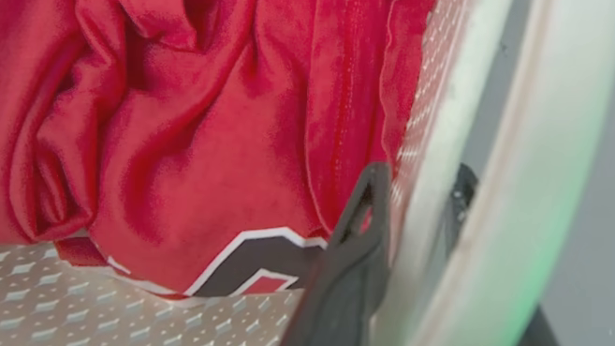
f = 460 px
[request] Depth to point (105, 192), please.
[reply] ~20.2 centimetres
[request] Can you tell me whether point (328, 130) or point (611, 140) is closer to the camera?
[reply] point (328, 130)
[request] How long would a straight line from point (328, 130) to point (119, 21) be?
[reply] ~9.5 centimetres
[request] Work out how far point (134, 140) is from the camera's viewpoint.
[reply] ~20.0 centimetres
